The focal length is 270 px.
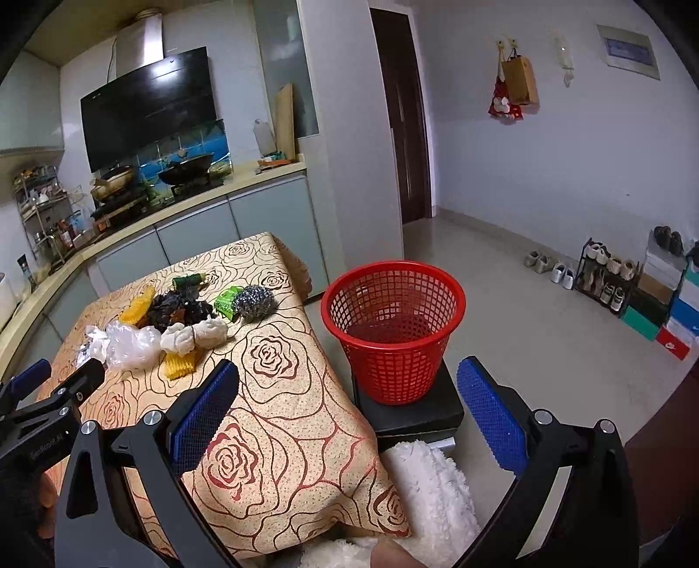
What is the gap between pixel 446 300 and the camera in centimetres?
40.7

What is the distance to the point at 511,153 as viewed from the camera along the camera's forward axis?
148.3cm

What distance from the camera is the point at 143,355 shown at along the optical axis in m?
0.289

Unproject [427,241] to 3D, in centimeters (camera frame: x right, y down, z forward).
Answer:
(62.7, -35.3, 201.7)

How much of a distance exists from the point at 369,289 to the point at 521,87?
1719 mm

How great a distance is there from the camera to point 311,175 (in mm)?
1145

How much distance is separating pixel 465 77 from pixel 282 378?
226.8 centimetres

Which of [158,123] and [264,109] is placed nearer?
[158,123]

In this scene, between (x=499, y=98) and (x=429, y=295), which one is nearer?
(x=429, y=295)

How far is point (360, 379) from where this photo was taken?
41.2cm

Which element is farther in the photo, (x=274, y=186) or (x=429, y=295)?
(x=274, y=186)

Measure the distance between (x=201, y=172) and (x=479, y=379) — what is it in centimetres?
148.3

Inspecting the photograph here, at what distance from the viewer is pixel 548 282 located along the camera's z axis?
4.421 ft

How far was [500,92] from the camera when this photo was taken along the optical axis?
1.234 meters

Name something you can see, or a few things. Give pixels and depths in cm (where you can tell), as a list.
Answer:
- red mesh basket (393,330)
- white fluffy sleeve (428,490): 24.4 cm

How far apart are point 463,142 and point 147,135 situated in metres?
2.250

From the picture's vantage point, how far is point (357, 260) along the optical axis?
1.221m

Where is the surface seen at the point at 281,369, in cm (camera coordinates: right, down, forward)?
(-7.5, 9.3, 28.8)
